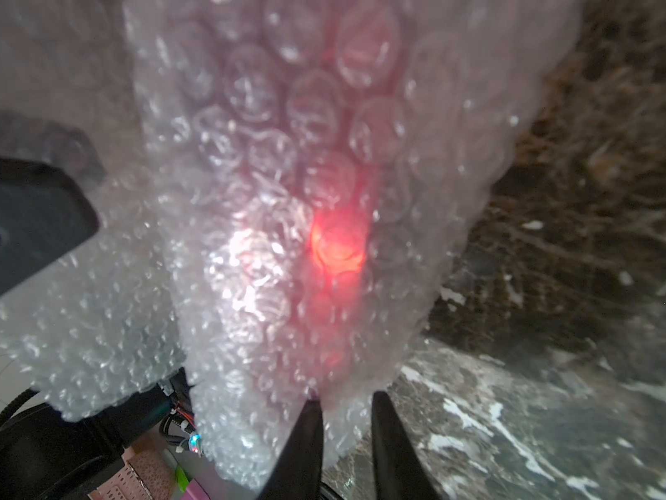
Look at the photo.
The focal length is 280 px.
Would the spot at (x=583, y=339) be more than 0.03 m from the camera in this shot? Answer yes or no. Yes
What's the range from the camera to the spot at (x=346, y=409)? 0.097 m
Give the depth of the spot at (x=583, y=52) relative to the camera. 0.057 m
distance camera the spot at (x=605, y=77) 0.057 m
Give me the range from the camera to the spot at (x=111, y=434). 0.305 m
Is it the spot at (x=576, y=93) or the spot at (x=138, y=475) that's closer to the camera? The spot at (x=576, y=93)
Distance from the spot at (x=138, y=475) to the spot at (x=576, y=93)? 0.798 m
